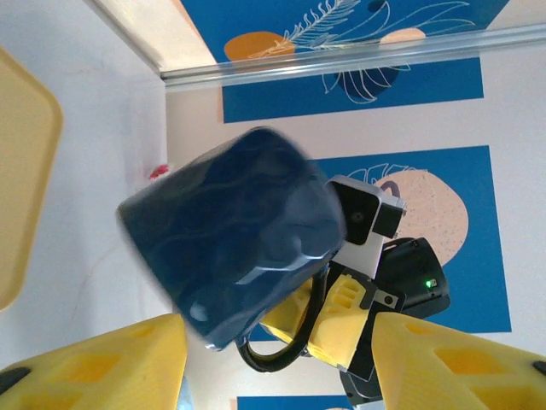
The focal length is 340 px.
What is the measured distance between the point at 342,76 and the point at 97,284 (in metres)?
0.689

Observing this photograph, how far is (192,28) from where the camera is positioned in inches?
26.51

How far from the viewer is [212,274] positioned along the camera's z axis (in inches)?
4.89

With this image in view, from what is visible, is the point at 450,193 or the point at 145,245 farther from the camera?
the point at 450,193

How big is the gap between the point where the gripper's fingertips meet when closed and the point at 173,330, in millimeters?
29

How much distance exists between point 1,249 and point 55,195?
10.3cm

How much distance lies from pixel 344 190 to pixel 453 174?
641 mm

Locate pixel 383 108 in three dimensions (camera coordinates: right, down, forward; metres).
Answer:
(0.263, -0.230, 0.800)

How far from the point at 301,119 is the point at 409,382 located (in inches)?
31.15

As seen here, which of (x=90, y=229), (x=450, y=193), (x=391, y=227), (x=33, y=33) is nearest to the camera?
(x=391, y=227)

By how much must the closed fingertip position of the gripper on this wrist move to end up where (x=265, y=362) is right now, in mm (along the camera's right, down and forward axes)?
(-6, 48, 82)

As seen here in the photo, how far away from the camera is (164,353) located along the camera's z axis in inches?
3.06

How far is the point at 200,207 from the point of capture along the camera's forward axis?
0.127 m

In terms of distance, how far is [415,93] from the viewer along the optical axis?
792 mm

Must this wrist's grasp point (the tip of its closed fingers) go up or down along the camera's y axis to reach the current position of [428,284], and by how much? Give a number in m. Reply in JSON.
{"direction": "down", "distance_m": 0.037}

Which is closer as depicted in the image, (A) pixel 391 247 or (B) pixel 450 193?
(A) pixel 391 247

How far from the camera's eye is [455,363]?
7.1 cm

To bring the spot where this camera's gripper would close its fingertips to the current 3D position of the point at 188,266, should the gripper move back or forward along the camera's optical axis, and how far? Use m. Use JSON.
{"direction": "forward", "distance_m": 0.029}

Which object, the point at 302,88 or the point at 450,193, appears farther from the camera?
the point at 302,88

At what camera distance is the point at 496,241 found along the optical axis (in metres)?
0.747

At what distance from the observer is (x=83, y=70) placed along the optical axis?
50.9 centimetres

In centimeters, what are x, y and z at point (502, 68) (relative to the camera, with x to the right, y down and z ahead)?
(53.1, -31.5, 77.1)

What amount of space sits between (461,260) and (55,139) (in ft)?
2.641

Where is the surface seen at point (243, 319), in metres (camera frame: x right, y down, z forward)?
(-0.012, 0.045, 0.132)

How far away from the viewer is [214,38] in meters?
0.715

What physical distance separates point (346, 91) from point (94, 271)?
2.168 ft

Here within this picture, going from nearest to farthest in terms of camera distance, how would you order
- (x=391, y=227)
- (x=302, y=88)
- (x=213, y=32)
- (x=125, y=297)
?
(x=391, y=227) → (x=125, y=297) → (x=213, y=32) → (x=302, y=88)
